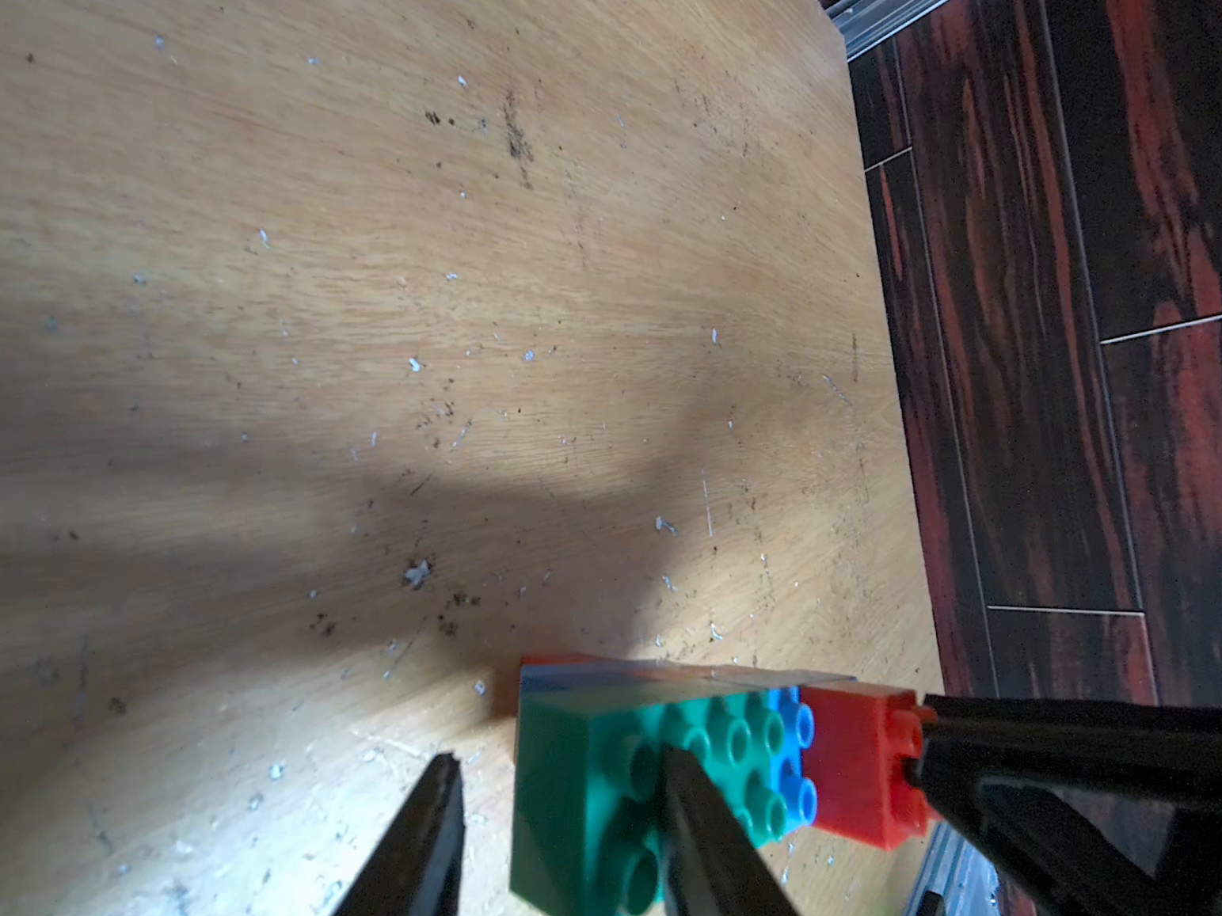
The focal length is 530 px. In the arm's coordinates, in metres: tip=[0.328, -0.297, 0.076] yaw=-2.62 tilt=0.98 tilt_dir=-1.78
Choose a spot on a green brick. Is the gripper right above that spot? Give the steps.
Green brick: at (579, 784)
Where the gripper would land: (550, 776)
Offset right in the picture ≈ -0.007 m (as if seen from straight overhead; perspective puts the point's pixel right of the landing spot)
Offset up in the picture ≈ 0.003 m
Picture right, in the arm's axes = (cos(yaw), sin(yaw)) = (cos(-2.62), sin(-2.62)) = (-0.867, -0.498)
Picture up, in the arm's axes = (-sin(yaw), cos(yaw)) = (0.498, -0.867)
Move = offset right × picture right + offset up × picture up = -0.007 × (-0.867, -0.498) + 0.003 × (0.498, -0.867) = (0.008, 0.001) m
Goal = tip + move = (0.328, -0.297) + (0.008, 0.001) = (0.336, -0.296) m
Length of the move = √(0.008² + 0.001²) = 0.008 m
Lined up (within 0.02 m)? 0.008 < 0.02, so yes
